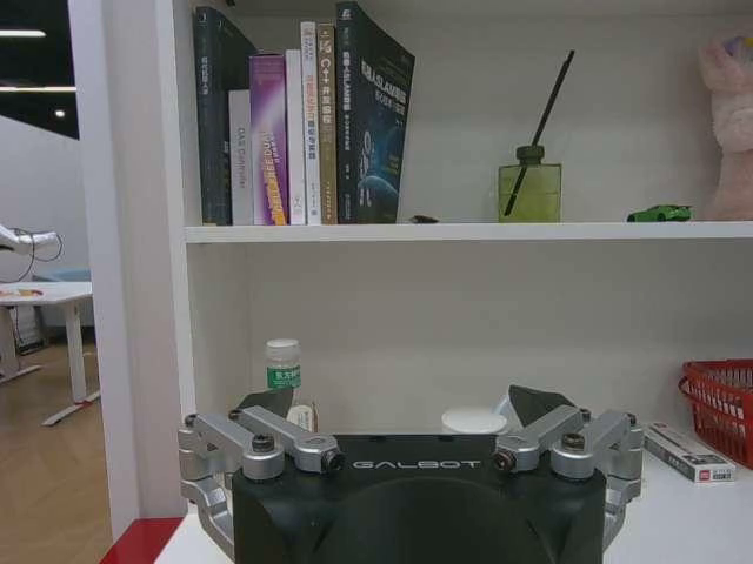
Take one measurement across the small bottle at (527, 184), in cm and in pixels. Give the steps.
True span ≈ 8.7 cm
Edge pixels: (499, 184), (560, 184)
Apparent span = 560 - 499 = 61 px
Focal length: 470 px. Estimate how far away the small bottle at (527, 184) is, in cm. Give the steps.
Distance from the camera = focal length · true span / apparent span = 470 · 8.7 / 61 = 67.0 cm
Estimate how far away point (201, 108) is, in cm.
55.6
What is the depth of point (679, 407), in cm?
79.2
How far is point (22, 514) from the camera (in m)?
1.851
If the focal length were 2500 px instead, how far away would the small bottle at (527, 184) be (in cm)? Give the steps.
Distance from the camera = focal length · true span / apparent span = 2500 · 8.7 / 61 = 356.6 cm
